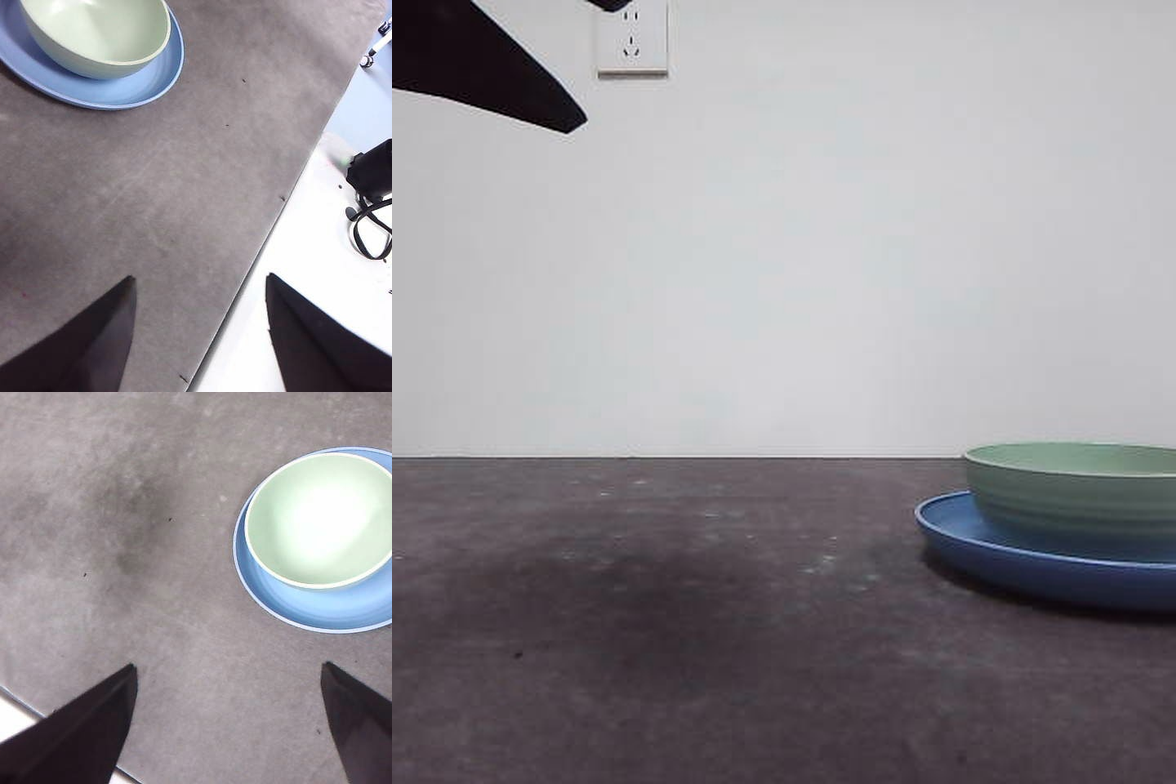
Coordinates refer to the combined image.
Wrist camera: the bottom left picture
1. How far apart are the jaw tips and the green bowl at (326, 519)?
29.8 cm.
